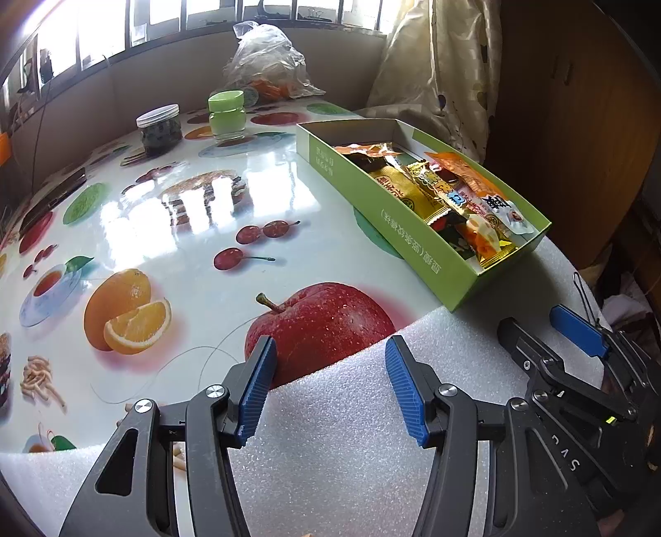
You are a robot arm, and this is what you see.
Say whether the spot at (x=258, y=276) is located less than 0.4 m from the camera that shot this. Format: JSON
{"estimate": true}

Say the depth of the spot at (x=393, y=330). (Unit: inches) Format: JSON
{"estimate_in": 5.5}

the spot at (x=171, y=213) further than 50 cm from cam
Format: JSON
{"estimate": false}

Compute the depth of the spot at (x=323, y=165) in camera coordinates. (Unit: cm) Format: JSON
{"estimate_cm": 22.2}

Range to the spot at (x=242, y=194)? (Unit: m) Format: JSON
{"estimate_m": 0.208}

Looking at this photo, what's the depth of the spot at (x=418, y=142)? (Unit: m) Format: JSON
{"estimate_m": 0.275}

